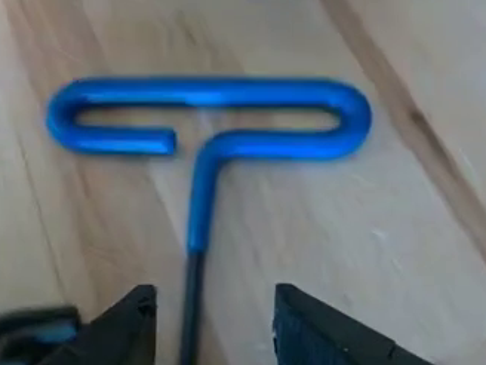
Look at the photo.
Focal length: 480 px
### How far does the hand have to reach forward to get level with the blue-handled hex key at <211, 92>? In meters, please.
about 0.067 meters

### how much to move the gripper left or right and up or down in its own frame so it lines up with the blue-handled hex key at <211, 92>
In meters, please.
0.001 meters right, then 0.042 meters up

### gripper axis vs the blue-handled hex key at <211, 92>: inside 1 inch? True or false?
false

